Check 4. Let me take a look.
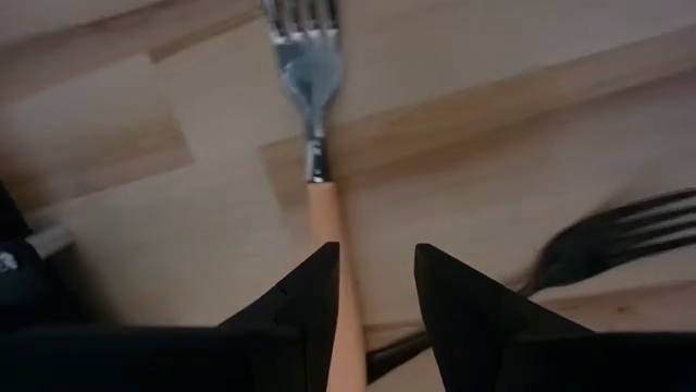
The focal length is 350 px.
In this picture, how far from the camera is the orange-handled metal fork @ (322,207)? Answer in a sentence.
The depth is 14.7 cm.
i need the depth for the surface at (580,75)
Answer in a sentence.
It's roughly 11.6 cm from the lens.
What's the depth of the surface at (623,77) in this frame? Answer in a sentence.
The surface at (623,77) sits about 11.4 cm away.
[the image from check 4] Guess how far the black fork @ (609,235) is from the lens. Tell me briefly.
Around 13.3 cm.
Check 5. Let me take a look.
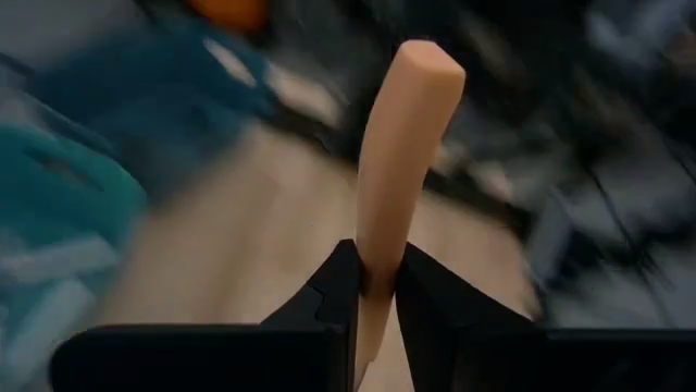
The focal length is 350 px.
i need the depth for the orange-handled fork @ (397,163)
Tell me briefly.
7.8 cm, roughly.
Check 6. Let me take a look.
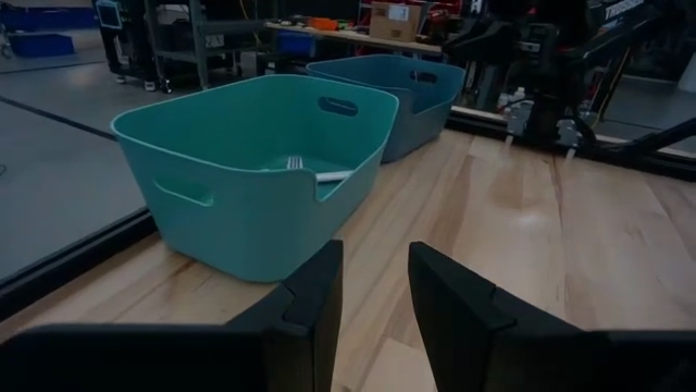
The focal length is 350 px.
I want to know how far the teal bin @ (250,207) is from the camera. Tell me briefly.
Roughly 24.5 cm from the viewpoint.
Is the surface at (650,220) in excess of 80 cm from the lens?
no
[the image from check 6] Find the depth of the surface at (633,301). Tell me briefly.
32.5 cm or so.
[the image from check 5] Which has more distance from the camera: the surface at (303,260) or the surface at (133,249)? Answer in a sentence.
I'd go with the surface at (303,260).
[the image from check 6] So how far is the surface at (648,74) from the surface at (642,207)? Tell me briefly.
Approximately 588.0 cm.
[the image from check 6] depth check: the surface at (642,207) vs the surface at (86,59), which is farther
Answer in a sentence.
The surface at (86,59) is the more distant one.
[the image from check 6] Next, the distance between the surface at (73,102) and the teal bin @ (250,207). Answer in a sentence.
My estimate is 388.0 cm.
